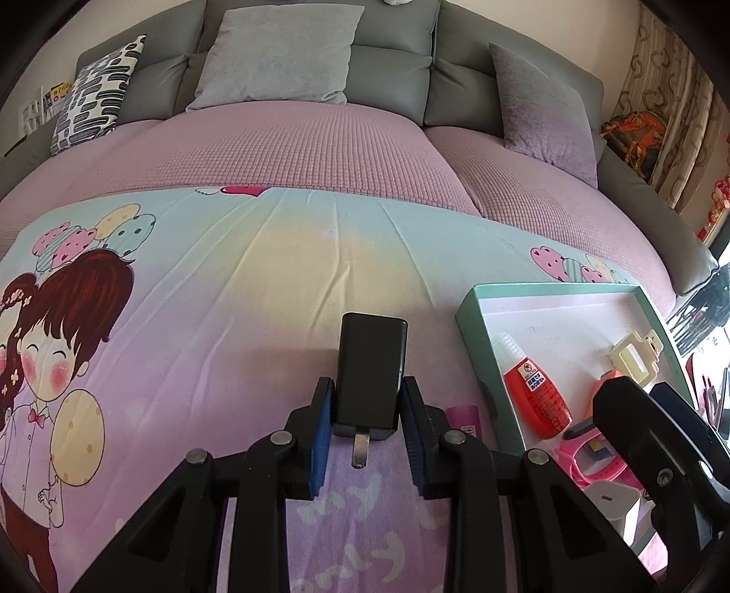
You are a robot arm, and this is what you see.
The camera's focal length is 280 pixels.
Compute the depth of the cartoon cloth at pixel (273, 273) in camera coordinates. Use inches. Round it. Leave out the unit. 7
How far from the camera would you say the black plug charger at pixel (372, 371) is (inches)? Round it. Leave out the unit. 4
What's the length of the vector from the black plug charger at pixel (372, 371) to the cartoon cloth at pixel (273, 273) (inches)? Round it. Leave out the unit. 4
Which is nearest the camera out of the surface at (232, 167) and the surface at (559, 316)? surface at (559, 316)
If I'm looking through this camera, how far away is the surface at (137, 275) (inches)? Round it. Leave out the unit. 6
